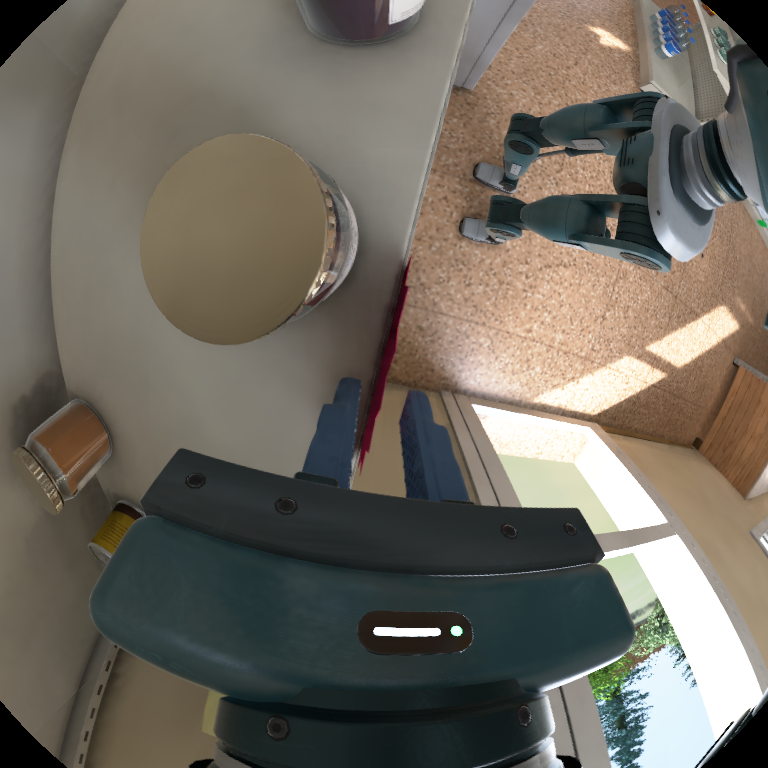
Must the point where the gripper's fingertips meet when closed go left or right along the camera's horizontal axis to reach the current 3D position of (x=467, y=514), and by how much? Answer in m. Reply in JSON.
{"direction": "right", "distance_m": 0.021}

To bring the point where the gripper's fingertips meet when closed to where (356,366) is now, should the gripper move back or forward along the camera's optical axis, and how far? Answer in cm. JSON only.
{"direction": "forward", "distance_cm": 3.1}

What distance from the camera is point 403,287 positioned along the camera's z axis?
0.15 metres

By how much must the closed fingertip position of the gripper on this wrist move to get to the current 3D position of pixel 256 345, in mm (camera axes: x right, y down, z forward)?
(-79, -33, 24)

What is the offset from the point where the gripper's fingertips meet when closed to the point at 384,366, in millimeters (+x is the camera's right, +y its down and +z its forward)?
(2, -19, 14)

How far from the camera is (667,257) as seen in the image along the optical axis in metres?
0.30

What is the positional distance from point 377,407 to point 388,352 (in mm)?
30

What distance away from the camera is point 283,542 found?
47 mm

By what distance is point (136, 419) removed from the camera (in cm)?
20.1

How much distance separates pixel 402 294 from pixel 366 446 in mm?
90

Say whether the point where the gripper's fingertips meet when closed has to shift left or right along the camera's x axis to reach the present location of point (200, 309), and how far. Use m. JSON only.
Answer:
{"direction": "left", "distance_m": 0.055}

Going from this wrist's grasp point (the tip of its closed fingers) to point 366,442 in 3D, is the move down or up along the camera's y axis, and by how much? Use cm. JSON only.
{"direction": "down", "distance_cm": 2.7}

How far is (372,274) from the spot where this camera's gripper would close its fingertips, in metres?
0.07

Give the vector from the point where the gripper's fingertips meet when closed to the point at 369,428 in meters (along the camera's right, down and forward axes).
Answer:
(-0.007, 0.018, 0.028)

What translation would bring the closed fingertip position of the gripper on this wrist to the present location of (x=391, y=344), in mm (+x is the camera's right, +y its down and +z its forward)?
(5, -29, 2)

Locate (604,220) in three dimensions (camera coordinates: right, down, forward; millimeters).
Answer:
(451, -334, 431)

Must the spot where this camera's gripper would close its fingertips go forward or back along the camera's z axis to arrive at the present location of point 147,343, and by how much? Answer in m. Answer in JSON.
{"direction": "forward", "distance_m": 0.020}

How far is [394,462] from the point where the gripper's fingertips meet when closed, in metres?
0.78

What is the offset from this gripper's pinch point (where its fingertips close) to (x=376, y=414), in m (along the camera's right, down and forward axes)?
(-0.002, 0.007, 0.005)
